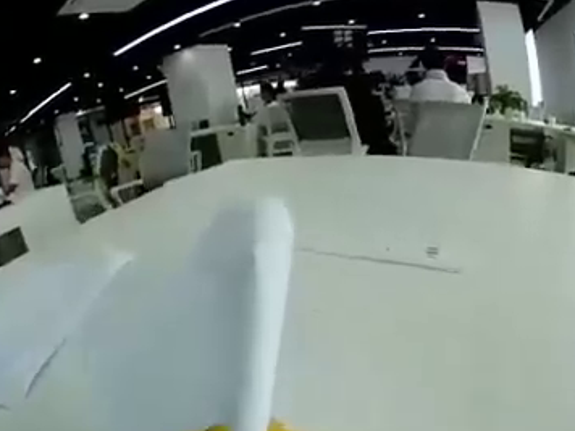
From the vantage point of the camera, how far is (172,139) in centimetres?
237.1

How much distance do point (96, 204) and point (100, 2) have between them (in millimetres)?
2193

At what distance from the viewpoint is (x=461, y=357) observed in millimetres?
195

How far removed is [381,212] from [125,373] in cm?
39.1

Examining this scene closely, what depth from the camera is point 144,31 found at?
4.419m

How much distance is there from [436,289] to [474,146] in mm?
745

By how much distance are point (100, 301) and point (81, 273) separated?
0.115 metres

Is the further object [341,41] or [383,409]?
[341,41]

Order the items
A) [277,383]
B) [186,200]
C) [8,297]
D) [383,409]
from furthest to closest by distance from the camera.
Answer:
[186,200] → [8,297] → [277,383] → [383,409]

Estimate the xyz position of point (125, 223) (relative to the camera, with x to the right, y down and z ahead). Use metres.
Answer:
(-0.312, 0.008, 0.606)

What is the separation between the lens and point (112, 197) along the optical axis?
2246 millimetres

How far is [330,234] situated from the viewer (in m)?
0.421

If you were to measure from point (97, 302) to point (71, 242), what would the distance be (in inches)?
12.20

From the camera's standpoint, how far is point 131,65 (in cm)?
553.1

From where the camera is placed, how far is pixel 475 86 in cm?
443.8

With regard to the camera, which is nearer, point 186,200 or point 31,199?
point 186,200

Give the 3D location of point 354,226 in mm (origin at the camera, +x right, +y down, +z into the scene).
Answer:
(87, 13, 437)

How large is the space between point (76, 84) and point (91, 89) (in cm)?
29.6

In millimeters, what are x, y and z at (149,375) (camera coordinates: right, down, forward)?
(-98, 113, 210)

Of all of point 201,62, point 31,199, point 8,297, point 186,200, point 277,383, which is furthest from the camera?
point 201,62

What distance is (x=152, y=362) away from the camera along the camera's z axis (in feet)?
0.733

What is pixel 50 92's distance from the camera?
15.242ft

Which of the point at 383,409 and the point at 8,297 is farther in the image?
the point at 8,297
